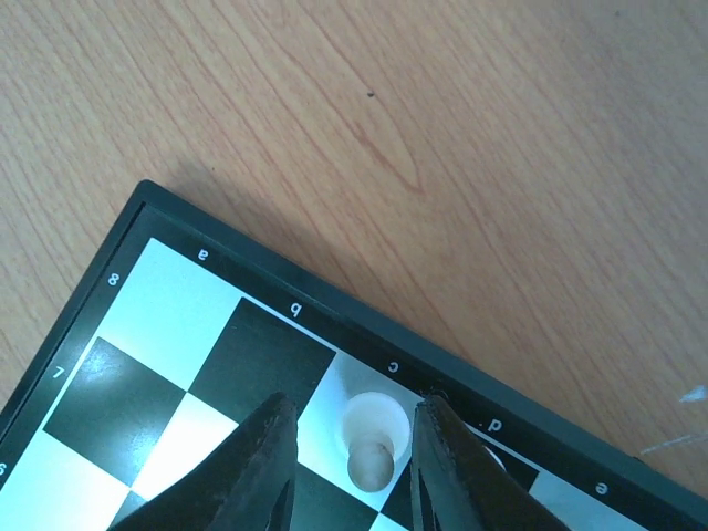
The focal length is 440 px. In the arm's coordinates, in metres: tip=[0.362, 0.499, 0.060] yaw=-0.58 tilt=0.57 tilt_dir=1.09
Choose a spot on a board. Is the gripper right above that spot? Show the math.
Board: pixel (188, 323)
Where the gripper would land: (363, 403)
Gap right in the picture ≈ -0.051 m
Gap up in the picture ≈ 0.021 m
Picture right, in the arm's axes = (cos(yaw), sin(yaw)) = (cos(-0.58), sin(-0.58)) = (0.836, -0.548)
Picture up, in the arm's axes = (-sin(yaw), cos(yaw)) = (0.548, 0.836)
Move = gap right · picture right + gap up · picture up = -0.051 · (0.836, -0.548) + 0.021 · (0.548, 0.836) = (-0.031, 0.046) m
New position = tip + move = (0.362, 0.499) + (-0.031, 0.046) = (0.331, 0.545) m
Distance to move = √((-0.031)² + 0.046²) = 0.055 m
Lined up (within 0.02 m)? 0.055 ≥ 0.02, so no
